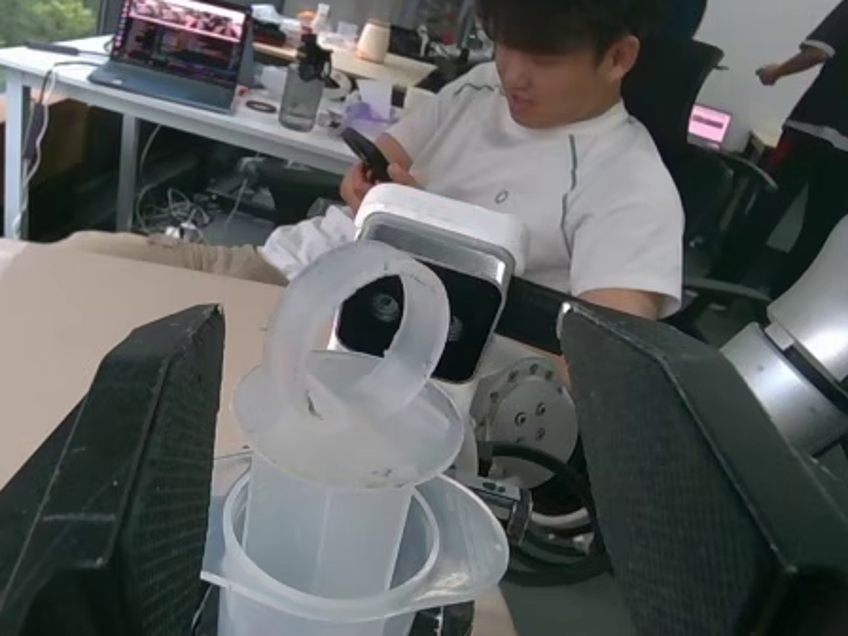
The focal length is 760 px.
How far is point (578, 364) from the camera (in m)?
0.104
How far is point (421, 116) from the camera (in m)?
1.085
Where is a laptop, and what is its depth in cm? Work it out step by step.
Pixel: (178, 42)
Endpoints: (118, 31), (241, 60)
Apparent size = sqrt((241 - 118)^2 + (60 - 31)^2) = 126 px
Real size: about 26.2 cm
Distance = focal length * real size / apparent size = 760 * 26.2 / 126 = 158.0 cm
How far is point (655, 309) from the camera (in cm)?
88.1
